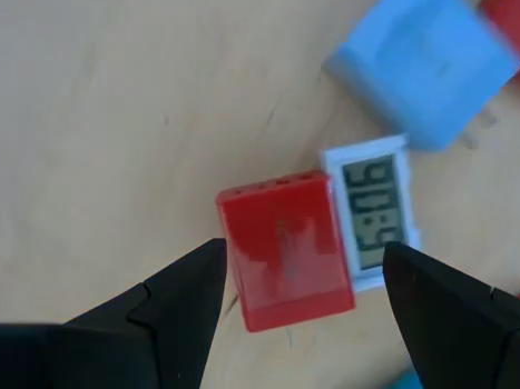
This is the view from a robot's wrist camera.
> How far forward is the white-framed number display at (374, 212), measured from the fingertips along where the gripper points?
43 millimetres.
> Along the direction of approach, how far does the lilac block at (423, 60) lie ahead of the tips?
41 millimetres.
> Is the white-framed number display at (374, 212) leftwards compared to the claw? Yes or no?
No.
> L/R offset to the lilac block at (423, 60) from the tips?
Right 45 millimetres.
